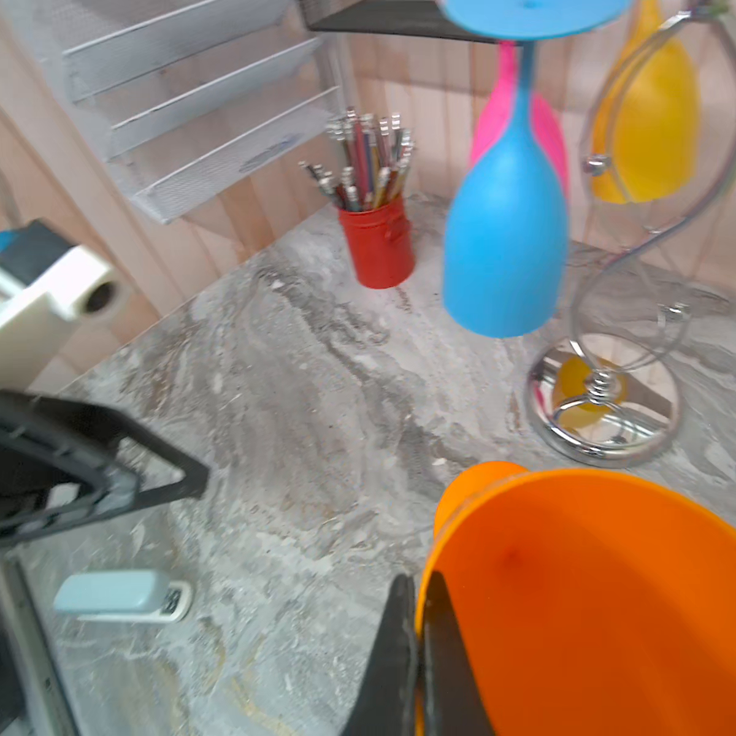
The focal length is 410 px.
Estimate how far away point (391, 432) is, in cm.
44.0
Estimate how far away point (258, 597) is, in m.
0.357
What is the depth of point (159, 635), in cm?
35.0
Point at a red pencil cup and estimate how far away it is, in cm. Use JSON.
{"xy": [377, 231], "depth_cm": 52.3}
